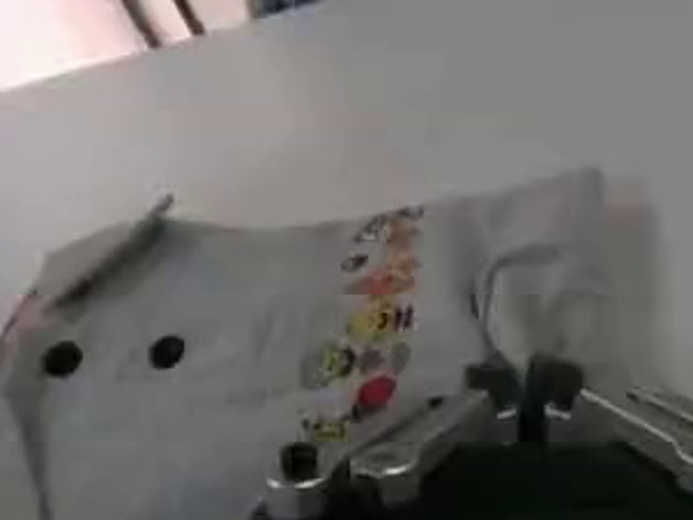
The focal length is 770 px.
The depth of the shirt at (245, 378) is 30.3 cm.
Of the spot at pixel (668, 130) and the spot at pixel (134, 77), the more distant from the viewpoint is the spot at pixel (134, 77).
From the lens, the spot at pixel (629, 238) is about 27.9 cm away.
